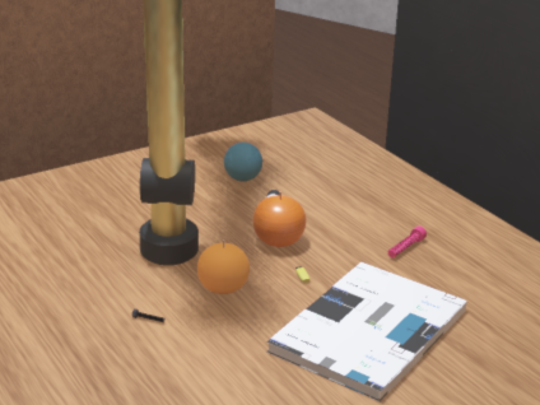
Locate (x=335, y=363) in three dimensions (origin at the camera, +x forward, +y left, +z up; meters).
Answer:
(1.121, -0.070, -0.172)

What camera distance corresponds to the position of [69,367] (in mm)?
1123

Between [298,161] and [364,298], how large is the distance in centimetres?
39.7

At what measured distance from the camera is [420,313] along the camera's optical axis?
1.208m

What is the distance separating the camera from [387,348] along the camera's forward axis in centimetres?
114.8

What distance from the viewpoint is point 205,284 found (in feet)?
4.061

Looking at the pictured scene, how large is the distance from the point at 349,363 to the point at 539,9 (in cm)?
67.3

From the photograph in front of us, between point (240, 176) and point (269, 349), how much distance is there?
39.3 cm

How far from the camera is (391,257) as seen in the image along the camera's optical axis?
1.343 metres

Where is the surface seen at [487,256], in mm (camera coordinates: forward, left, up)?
(1353, -279, -69)

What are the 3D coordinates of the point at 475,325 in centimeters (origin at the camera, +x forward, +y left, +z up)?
(121.6, -23.7, -14.2)

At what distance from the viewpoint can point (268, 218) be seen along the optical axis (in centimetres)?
132.2

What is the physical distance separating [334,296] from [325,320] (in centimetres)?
5.2

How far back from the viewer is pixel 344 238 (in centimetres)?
138.2

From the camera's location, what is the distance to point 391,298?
123.4 cm

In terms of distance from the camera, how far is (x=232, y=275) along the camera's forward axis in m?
1.225
